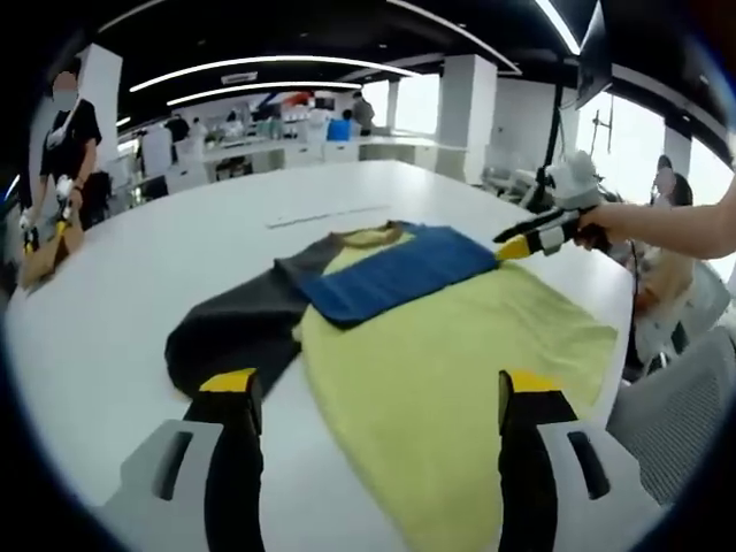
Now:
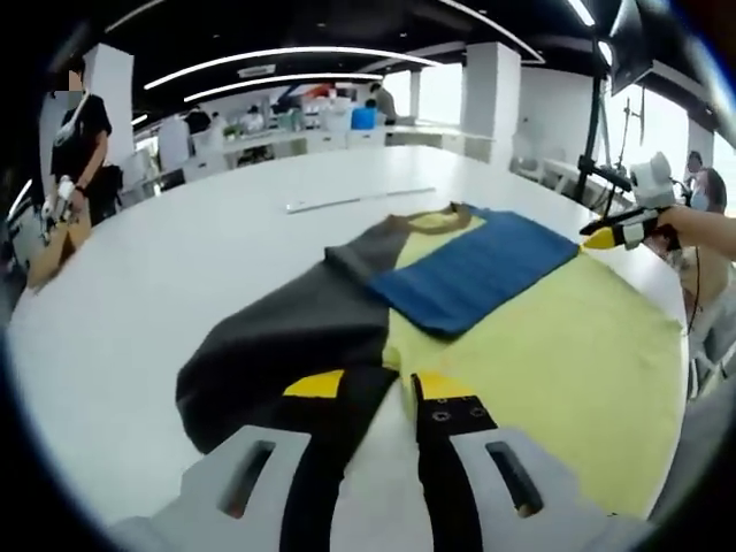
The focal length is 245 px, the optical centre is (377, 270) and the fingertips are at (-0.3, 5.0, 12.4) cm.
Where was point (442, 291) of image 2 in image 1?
[352, 292]
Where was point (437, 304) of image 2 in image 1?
[344, 301]
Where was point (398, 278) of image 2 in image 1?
[321, 282]
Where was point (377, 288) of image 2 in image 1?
[303, 289]
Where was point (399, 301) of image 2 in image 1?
[316, 299]
